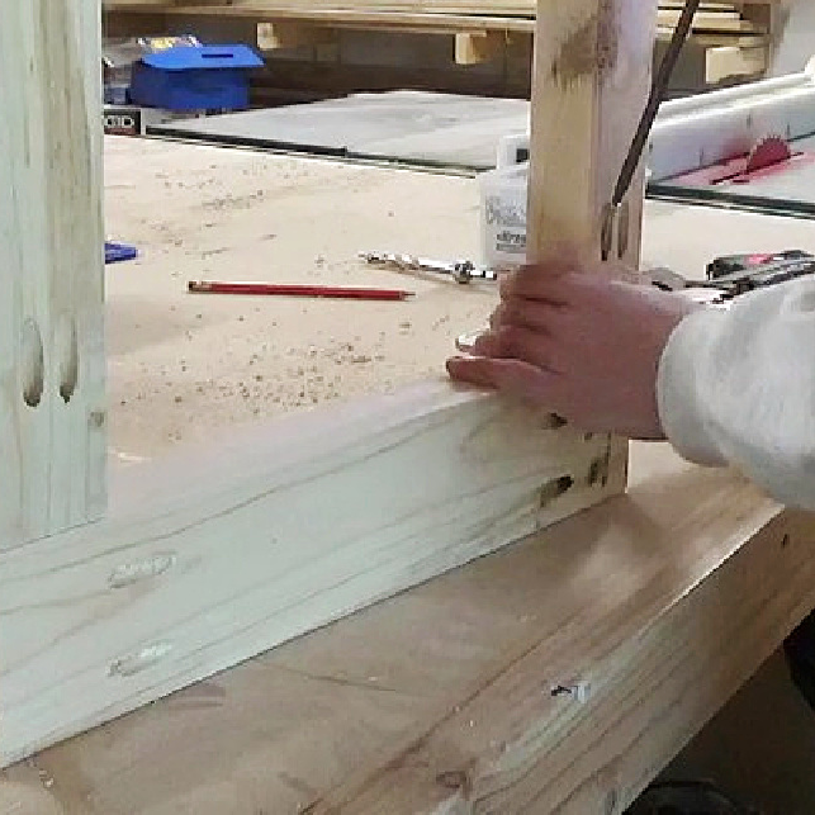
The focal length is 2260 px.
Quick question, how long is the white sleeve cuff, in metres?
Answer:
The physical length of the white sleeve cuff comes to roughly 0.09 metres.
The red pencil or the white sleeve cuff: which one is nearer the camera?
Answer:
From the camera's viewpoint, the closer of the red pencil and the white sleeve cuff is the white sleeve cuff.
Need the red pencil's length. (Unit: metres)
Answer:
In real life, the red pencil is about 0.18 metres long.
